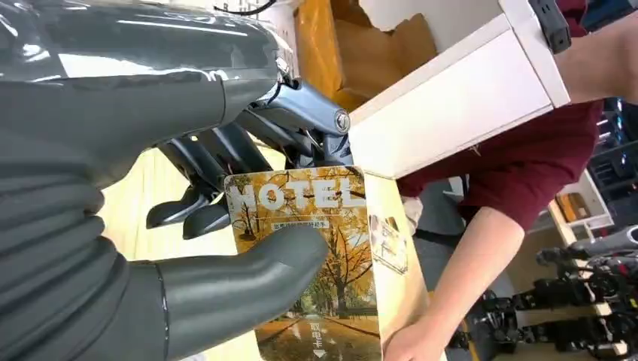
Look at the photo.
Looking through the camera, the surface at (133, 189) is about 20.8 centimetres away.
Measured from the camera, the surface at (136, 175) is 21.3 centimetres away.
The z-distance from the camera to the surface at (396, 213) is 45.5 centimetres.
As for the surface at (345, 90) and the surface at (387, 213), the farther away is the surface at (387, 213).
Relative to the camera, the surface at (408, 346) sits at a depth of 33.0 centimetres.
